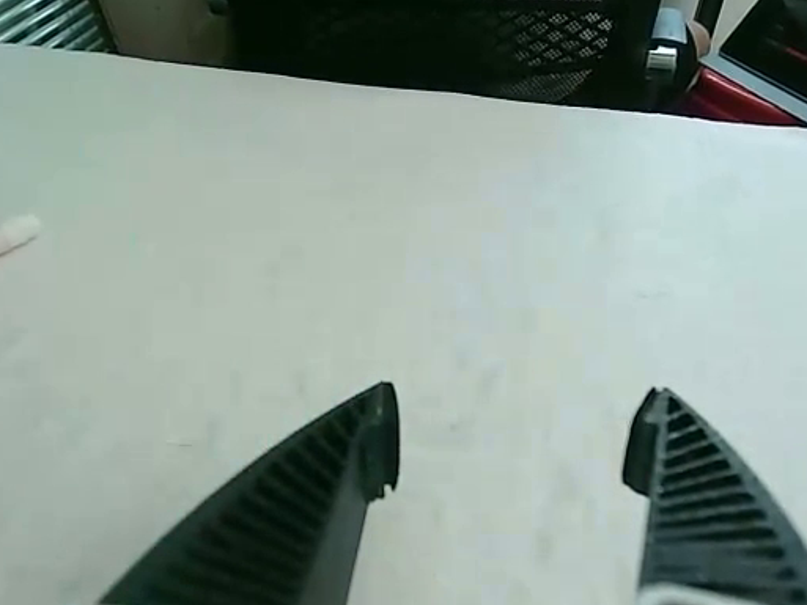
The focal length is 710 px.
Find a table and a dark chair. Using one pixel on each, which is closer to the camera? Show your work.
Table: at (510, 434), depth ~ 25.4 cm
Dark chair: at (447, 11), depth ~ 63.9 cm
Depths: 25.4 < 63.9
Closer to the camera: table
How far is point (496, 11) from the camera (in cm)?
63.3
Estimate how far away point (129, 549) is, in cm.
21.6
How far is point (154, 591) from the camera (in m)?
0.08
